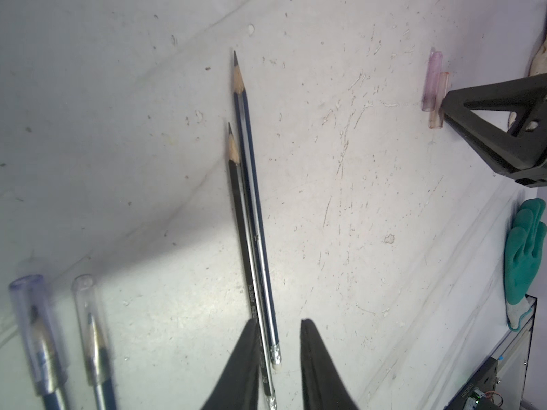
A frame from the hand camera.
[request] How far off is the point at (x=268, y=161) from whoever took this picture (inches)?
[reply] 5.6 in.
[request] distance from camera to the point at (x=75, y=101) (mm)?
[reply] 99 mm.
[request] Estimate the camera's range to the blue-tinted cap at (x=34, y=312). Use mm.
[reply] 102 mm.
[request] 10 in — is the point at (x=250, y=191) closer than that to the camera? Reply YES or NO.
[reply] YES.
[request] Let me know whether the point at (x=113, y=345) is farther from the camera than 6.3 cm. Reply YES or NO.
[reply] YES.
